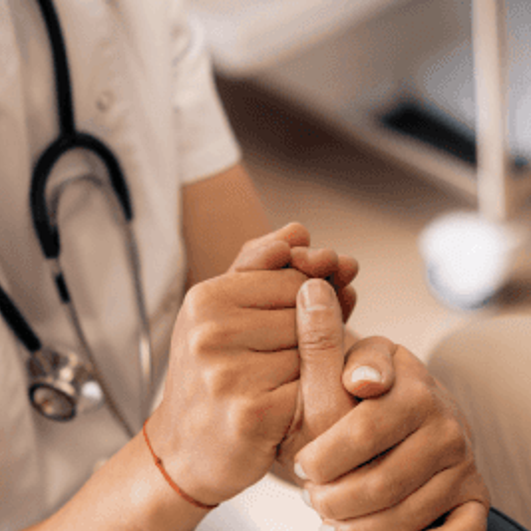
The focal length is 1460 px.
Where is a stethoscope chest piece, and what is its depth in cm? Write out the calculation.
Position in the image: (62, 384)
Endpoints: (28, 360), (96, 406)
Span in pixels = √((96 − 28)² + (406 − 360)²) = 82 px
Actual span ≈ 4.8 cm
Distance from the camera = focal length × actual span / span in pixels = 1460 × 4.8 / 82 = 85.5 cm
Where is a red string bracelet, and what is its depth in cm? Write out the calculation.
Position in the image: (168, 478)
Endpoints: (142, 426), (201, 508)
Span in pixels = √((201 − 142)² + (508 − 426)²) = 101 px
Actual span ≈ 5.1 cm
Distance from the camera = focal length × actual span / span in pixels = 1460 × 5.1 / 101 = 73.7 cm
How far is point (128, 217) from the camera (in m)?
0.87
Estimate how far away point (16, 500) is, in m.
0.87
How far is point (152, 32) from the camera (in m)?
0.86
